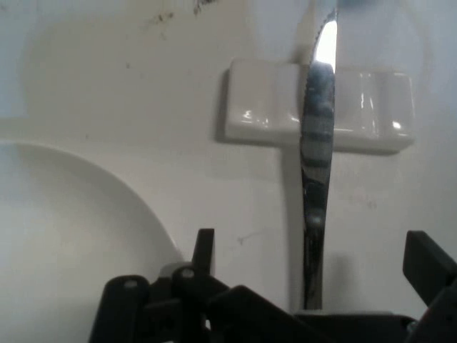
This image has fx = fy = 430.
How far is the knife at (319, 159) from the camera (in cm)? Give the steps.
Actual size ≈ 1.6 cm
Edge pixels: (300, 159), (330, 160)
Size in pixels = √((330 - 300)² + (160 - 159)²) = 30 px
Distance from the camera = focal length × actual size / size in pixels = 430 × 1.6 / 30 = 22.9 cm
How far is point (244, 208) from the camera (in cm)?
24.1
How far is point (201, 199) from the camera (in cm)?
24.0
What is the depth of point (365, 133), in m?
0.236
